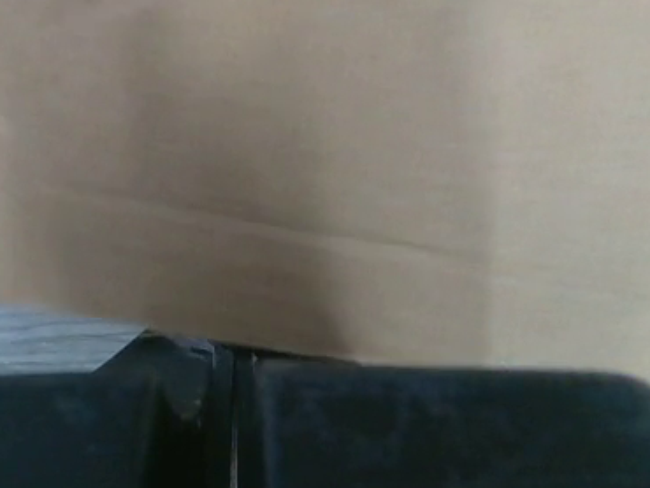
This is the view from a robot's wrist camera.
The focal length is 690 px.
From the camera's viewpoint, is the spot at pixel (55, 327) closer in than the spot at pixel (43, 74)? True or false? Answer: false
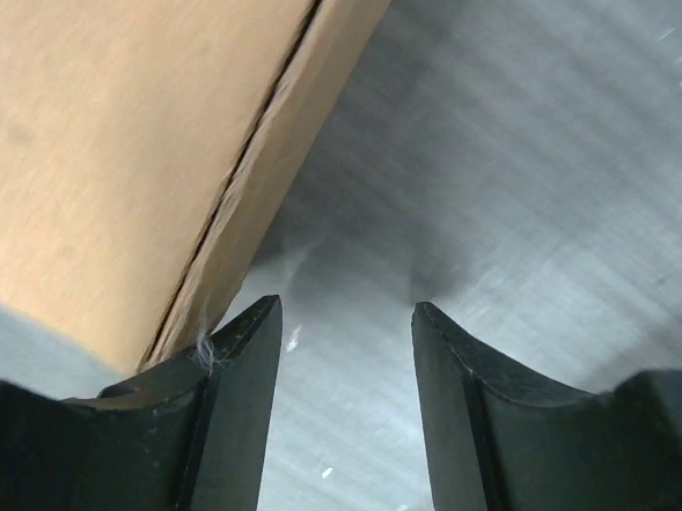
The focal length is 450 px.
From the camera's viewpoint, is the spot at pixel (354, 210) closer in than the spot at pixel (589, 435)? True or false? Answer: false
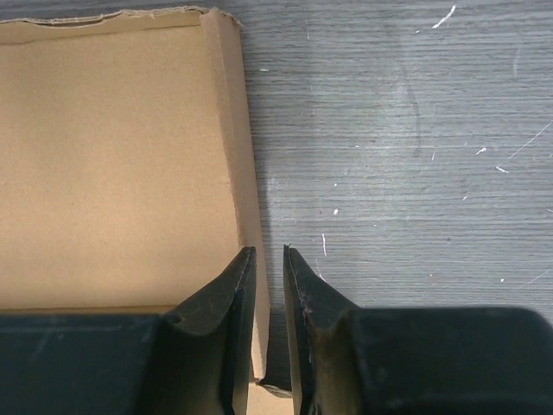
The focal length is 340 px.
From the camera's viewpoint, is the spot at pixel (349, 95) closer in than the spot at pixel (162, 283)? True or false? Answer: true
